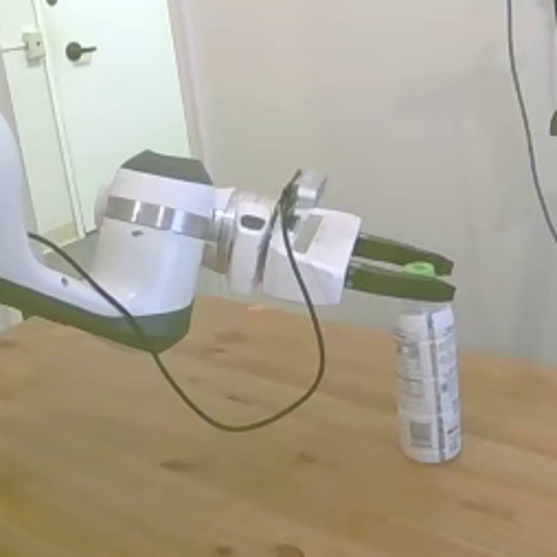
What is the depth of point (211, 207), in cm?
77.5
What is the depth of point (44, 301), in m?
0.68
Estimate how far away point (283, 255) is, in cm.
76.1
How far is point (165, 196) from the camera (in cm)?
74.4
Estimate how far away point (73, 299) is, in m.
0.69
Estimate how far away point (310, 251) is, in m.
0.79
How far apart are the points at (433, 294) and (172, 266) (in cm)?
24.4
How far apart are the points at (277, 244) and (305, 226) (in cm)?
10.6
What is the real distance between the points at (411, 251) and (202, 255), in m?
0.22
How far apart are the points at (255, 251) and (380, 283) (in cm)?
12.2
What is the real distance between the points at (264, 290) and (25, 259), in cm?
22.3
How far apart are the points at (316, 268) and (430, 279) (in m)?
0.12
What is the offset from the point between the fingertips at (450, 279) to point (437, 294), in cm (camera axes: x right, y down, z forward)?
-2.0, 1.0, -3.3
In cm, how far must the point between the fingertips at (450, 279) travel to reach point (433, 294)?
4.2
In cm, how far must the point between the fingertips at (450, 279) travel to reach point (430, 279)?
4.6
